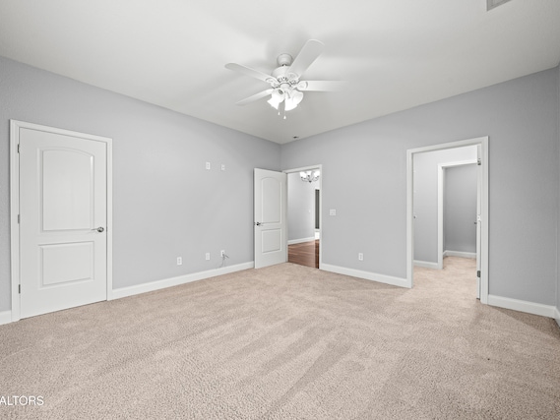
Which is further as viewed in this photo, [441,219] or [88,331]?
[441,219]

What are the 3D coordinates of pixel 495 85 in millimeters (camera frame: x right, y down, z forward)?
(2548, -1486, 3101)

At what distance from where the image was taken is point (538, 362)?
6.42 feet

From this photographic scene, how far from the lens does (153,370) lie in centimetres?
175

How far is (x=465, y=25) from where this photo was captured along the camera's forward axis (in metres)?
2.12

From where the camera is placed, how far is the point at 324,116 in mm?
4031

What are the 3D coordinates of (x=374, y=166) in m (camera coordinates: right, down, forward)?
(1.52, -0.71, 4.15)

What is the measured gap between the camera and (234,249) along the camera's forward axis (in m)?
4.65

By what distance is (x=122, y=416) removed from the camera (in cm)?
135

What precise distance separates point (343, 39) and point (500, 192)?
8.36 feet

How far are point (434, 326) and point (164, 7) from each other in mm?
3648

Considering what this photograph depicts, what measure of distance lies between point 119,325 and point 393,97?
4.20 meters

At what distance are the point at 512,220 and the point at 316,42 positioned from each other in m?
2.99

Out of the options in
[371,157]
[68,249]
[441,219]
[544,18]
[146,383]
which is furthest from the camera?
[441,219]

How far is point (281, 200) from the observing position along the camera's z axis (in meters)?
5.49

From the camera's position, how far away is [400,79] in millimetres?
2954

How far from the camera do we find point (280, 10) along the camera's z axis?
75.6 inches

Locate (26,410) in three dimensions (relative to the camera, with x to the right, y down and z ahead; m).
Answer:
(-1.45, 1.14, 1.36)

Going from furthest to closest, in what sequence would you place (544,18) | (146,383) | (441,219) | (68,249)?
1. (441,219)
2. (68,249)
3. (544,18)
4. (146,383)

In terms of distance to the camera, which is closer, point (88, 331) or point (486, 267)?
point (88, 331)

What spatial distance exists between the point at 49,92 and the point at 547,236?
18.5 feet

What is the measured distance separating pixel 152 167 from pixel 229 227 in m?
1.67

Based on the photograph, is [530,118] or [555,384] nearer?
[555,384]
